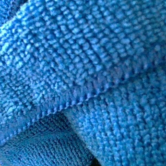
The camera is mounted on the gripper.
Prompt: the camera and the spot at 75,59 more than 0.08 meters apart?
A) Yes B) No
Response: B

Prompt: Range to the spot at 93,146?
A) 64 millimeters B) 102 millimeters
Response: A

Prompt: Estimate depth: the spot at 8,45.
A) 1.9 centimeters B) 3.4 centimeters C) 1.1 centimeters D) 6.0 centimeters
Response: D

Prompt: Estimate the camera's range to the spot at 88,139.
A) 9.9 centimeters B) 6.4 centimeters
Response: B

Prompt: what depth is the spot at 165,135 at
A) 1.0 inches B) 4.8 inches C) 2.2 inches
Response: C

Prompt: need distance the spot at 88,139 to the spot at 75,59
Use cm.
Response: 2.7 centimeters.

